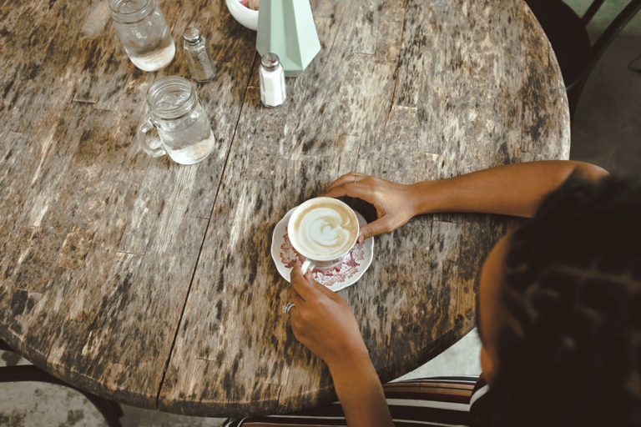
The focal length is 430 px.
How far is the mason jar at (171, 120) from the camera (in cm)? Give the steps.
Opposite edges: (179, 76), (179, 164)
Actual size: about 19.9 cm
Size in the image = 164 - 76 = 88 px
Distance = focal length * actual size / size in the image = 430 * 19.9 / 88 = 97.2 cm
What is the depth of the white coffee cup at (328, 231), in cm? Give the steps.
Opposite edges: (290, 244), (357, 217)
Actual size: about 14.9 cm
Size in the image = sqrt((357 - 290)^2 + (244 - 217)^2) = 72 px
Distance = focal length * actual size / size in the image = 430 * 14.9 / 72 = 89.0 cm
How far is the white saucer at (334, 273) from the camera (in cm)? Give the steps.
Opposite edges: (270, 249), (374, 249)
Actual size: about 21.7 cm
Size in the image = 374 - 270 = 104 px
Distance = focal length * actual size / size in the image = 430 * 21.7 / 104 = 89.7 cm
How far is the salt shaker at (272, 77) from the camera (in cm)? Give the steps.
Opposite edges: (270, 52), (274, 107)
Actual size: about 12.9 cm
Size in the image = sqrt((274 - 270)^2 + (107 - 52)^2) = 55 px
Distance = focal length * actual size / size in the image = 430 * 12.9 / 55 = 100.9 cm
